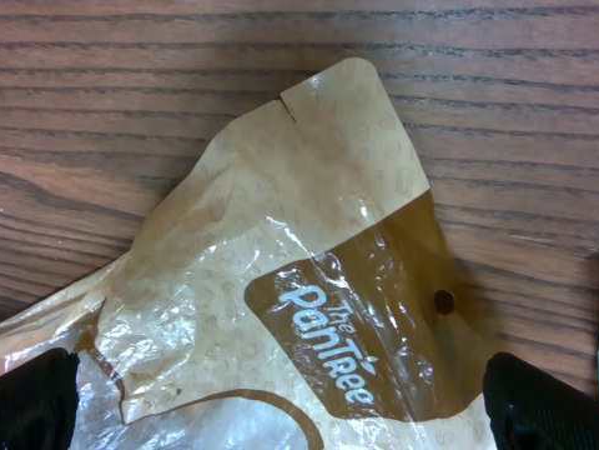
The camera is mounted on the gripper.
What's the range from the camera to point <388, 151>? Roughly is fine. Approximately 0.11 m.
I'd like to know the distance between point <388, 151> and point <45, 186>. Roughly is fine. Around 0.12 m, point to point.
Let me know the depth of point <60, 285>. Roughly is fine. 0.15 m, roughly.
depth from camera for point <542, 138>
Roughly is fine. Around 0.12 m.
